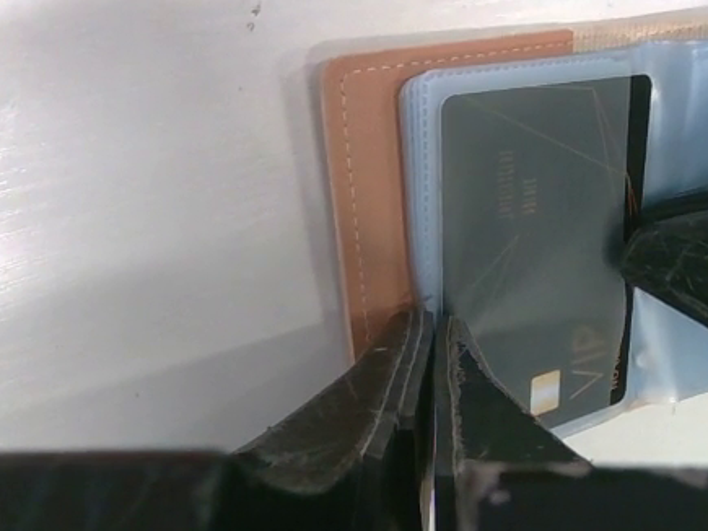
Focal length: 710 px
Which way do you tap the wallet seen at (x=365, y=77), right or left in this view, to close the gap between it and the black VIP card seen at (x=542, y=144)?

right

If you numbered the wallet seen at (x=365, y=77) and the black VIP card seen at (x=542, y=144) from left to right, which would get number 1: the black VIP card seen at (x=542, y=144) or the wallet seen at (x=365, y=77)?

the wallet

